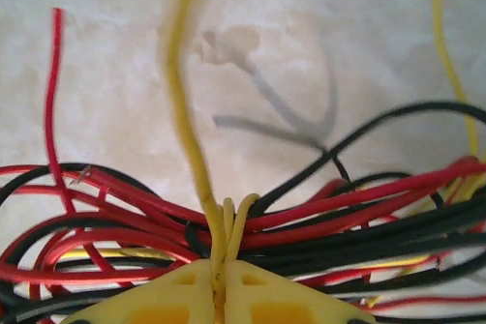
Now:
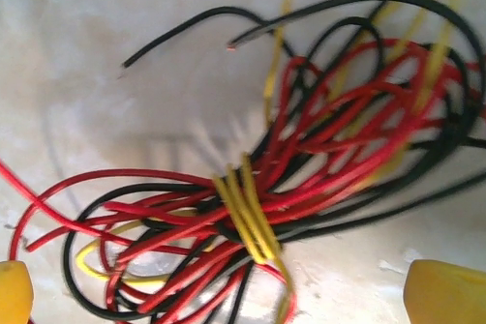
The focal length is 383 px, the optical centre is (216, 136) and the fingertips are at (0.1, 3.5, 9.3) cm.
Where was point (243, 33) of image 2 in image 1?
[315, 162]
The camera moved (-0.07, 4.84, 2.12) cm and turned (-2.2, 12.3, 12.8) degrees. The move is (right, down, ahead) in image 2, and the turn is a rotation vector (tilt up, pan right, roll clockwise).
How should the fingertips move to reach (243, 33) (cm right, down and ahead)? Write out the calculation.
Match in image 1: (315, 162)
Lens distortion: small
Corrected for the turn = (315, 162) rotated by (2.2, -12.3, -12.8) degrees = (233, 134)
Shift in y = 134 - 33 = 101 px
Pixels from centre = 134 - 136 = -2 px
Depth = (focal length × move down - pixels from centre × move ahead) / shift = (383 × 4.84 - (-2) × 2.12) / 101 = (1853.72 - (-4.24)) / 101 = 1857.96 / 101 = 18.4 cm
Right of the camera = (x - centre x) × depth / focal length = (243 - 216) × 18.4 / 383 = 1.3 cm
Down from the camera = (y - centre y) × depth / focal length = (33 - 136) × 18.4 / 383 = -4.9 cm
Offset = (right, down, depth) - fingertips = (1.3, -4.9, 18.4) - (0.1, 3.5, 9.3) = (1.2, -8.4, 9.1) cm
If I closed now, would that point be between the fingertips? no
